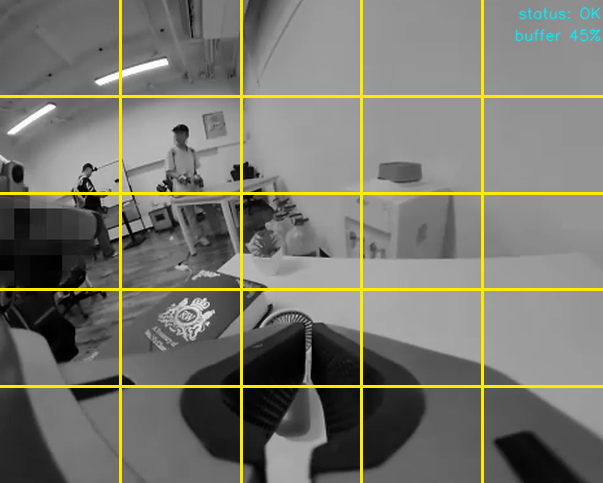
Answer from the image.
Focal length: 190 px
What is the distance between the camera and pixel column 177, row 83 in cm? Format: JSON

{"answer_cm": 315}

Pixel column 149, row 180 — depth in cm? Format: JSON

{"answer_cm": 385}

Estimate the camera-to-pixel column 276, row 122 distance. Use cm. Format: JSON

{"answer_cm": 204}

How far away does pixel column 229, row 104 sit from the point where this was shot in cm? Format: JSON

{"answer_cm": 369}

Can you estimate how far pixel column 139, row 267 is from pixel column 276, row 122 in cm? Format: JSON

{"answer_cm": 295}

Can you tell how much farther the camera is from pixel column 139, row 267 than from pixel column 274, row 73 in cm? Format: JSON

{"answer_cm": 97}

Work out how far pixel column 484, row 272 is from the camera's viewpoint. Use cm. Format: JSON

{"answer_cm": 30}

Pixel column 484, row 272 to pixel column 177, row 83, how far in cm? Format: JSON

{"answer_cm": 545}

